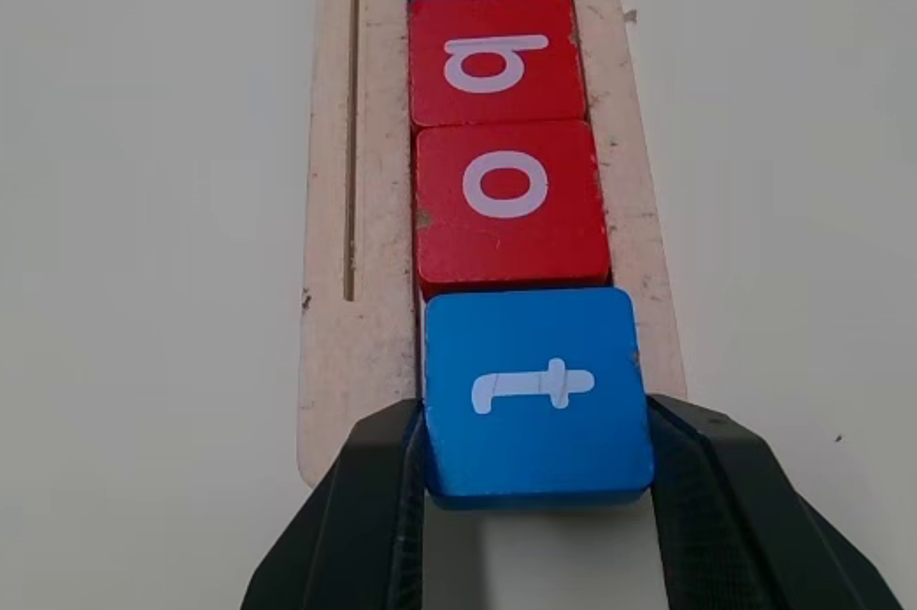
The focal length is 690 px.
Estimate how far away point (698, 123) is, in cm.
12.8
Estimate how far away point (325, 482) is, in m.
0.075
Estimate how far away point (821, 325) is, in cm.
11.6
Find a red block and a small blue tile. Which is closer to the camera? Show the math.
Red block: pixel (493, 56), depth ≈ 12.1 cm
Small blue tile: pixel (535, 404), depth ≈ 9.4 cm
Comparison: 9.4 < 12.1
Answer: small blue tile
